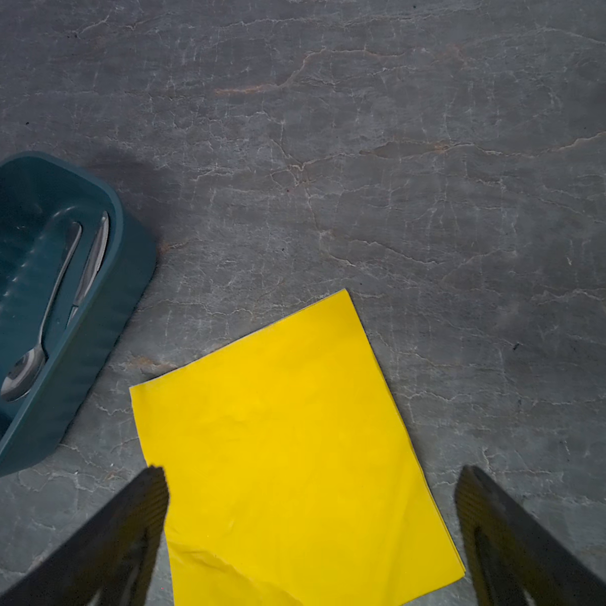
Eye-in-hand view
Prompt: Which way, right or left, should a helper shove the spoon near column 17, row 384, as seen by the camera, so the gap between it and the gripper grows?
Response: left

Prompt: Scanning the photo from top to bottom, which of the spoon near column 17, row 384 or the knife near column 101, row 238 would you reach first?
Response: the knife

